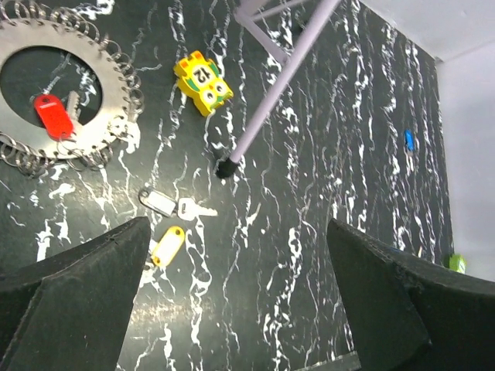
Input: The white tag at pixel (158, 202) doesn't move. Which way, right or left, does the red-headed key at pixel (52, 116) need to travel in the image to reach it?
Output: right
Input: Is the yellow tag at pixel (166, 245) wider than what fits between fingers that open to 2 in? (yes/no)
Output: no
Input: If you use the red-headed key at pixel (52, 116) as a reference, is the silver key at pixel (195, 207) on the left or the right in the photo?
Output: right
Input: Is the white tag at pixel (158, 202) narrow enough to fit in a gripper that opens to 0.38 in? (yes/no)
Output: no
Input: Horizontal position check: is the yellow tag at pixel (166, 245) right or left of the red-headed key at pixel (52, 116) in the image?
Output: right
